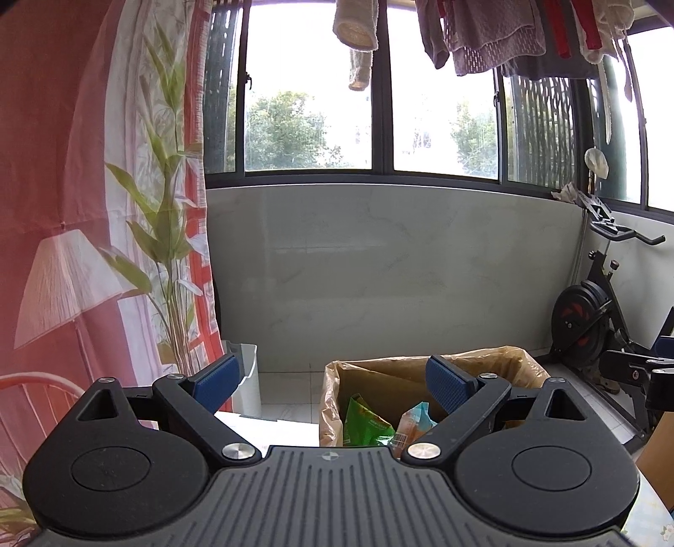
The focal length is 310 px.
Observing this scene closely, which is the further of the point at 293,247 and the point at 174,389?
the point at 293,247

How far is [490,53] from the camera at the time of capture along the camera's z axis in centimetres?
93.2

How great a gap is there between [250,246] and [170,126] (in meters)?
0.943

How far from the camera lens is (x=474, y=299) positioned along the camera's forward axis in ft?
5.404

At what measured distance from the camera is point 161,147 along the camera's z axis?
0.532 m

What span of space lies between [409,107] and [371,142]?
0.997ft

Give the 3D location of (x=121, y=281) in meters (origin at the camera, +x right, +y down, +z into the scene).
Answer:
(-0.356, -0.005, 0.450)

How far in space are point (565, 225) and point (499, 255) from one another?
21.85 inches

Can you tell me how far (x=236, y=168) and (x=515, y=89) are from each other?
1813mm

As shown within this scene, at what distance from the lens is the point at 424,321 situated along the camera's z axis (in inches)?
65.53

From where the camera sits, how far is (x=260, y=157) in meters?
1.506

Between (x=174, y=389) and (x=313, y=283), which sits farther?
(x=313, y=283)

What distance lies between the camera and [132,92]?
404 mm

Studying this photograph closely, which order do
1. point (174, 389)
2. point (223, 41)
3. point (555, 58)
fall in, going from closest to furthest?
point (174, 389)
point (555, 58)
point (223, 41)

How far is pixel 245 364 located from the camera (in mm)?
1214

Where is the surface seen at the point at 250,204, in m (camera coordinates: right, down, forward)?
(-0.382, -0.379, 1.428)

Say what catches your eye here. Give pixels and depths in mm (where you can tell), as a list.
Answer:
- patterned red curtain [63, 211]
- white table [266, 428]: 592 mm
- white bin [247, 379]

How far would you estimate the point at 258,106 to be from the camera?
4.654 ft
